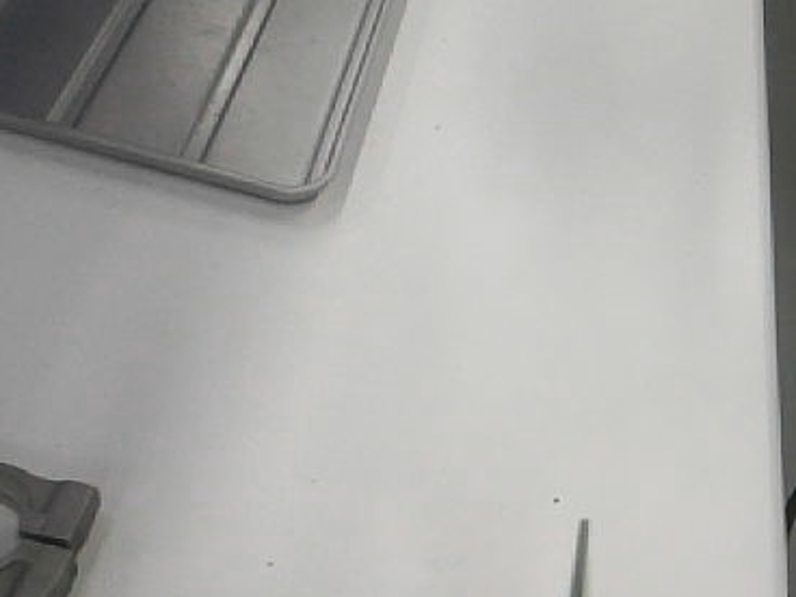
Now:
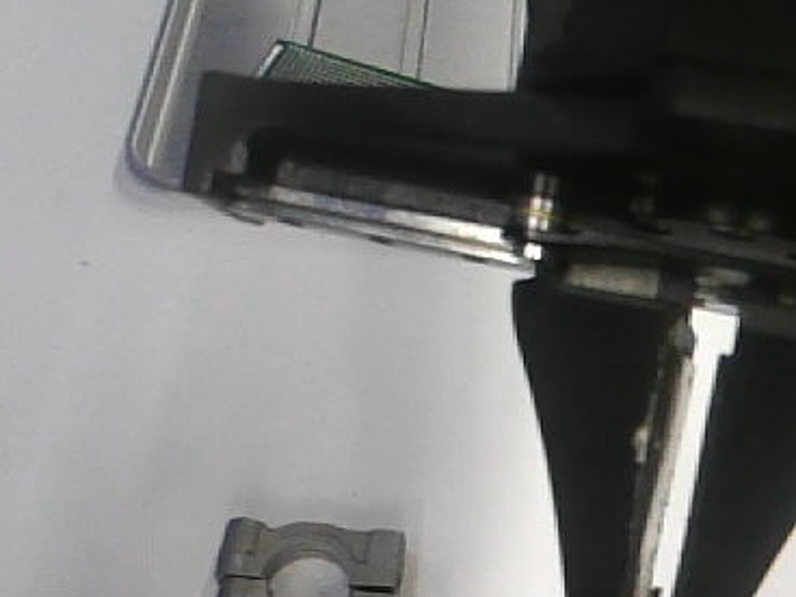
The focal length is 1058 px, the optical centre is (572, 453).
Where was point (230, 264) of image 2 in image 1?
out of view
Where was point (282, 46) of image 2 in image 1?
[107, 2]
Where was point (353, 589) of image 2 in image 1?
[23, 537]
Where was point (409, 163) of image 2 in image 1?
moved
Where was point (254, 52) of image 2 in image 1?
[75, 2]
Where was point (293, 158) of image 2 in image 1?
moved
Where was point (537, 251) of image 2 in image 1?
moved
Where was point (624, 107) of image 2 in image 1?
moved
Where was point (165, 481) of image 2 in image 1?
out of view
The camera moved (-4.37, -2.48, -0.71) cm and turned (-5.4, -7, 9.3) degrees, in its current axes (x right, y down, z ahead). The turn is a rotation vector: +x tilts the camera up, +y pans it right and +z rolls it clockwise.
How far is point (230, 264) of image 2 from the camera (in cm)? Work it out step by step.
Match in image 1: out of view, so can't triangulate
Depth ~ 37.9 cm
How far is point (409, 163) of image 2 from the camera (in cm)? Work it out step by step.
Match in image 1: it moved, so can't triangulate
Depth ~ 14.7 cm
